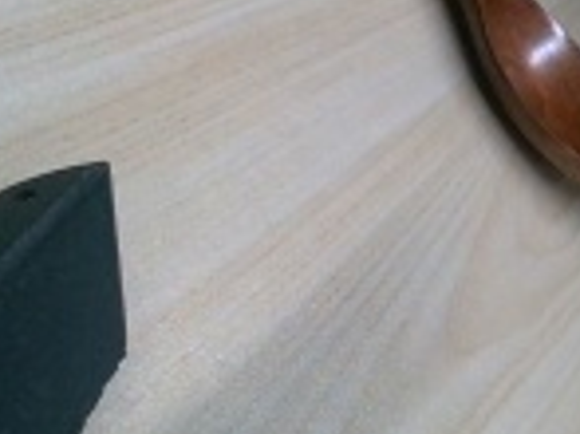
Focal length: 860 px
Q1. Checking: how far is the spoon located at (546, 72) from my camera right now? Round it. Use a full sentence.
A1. The z-distance from the camera to the spoon located at (546, 72) is 19 cm.

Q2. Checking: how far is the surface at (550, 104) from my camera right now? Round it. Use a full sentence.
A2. The z-distance from the camera to the surface at (550, 104) is 19 cm.

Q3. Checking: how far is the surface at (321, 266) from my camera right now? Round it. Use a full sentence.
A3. The z-distance from the camera to the surface at (321, 266) is 14 cm.

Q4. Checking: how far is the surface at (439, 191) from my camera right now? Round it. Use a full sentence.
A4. The z-distance from the camera to the surface at (439, 191) is 17 cm.

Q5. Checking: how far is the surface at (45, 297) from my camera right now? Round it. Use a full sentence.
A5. The z-distance from the camera to the surface at (45, 297) is 8 cm.

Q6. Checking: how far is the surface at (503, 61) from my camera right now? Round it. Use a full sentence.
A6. The z-distance from the camera to the surface at (503, 61) is 19 cm.

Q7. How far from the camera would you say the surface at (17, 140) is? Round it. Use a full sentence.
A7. The camera is separated from the surface at (17, 140) by 12 cm.

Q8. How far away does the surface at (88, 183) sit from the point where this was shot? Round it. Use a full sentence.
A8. The camera sees the surface at (88, 183) at a depth of 8 cm.

